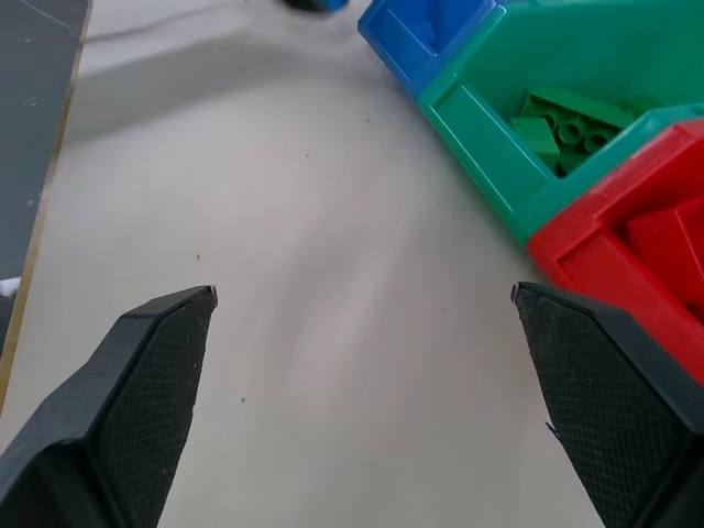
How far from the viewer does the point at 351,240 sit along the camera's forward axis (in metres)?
0.222

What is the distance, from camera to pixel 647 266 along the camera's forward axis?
16.0 cm

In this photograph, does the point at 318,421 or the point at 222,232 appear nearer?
the point at 318,421

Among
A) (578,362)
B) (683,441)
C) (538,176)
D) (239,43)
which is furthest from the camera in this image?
(239,43)

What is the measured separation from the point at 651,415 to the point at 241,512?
0.399 feet

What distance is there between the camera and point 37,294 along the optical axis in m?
0.195

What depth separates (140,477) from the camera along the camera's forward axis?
64 millimetres

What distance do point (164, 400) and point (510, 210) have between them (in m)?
0.170

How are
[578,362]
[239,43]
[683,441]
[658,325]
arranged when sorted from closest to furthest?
[683,441] → [578,362] → [658,325] → [239,43]

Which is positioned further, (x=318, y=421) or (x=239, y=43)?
(x=239, y=43)

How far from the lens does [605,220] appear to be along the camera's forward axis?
0.555 ft

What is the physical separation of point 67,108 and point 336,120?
0.189m

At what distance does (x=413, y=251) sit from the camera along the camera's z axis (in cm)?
21.6

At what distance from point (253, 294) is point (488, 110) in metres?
0.151

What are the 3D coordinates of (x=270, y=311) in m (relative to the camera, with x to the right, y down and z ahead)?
(-0.034, 0.022, 0.192)

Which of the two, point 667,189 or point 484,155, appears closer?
point 667,189

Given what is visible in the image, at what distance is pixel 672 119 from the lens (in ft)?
0.534

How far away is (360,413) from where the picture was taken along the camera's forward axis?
16.1cm

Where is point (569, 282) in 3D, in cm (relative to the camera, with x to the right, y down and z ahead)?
(8.8, 0.8, 17.2)

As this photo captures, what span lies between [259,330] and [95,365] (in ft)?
0.400

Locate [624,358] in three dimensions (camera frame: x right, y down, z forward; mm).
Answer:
(42, 15, 66)

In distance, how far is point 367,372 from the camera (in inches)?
6.79

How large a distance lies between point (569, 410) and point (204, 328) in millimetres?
75
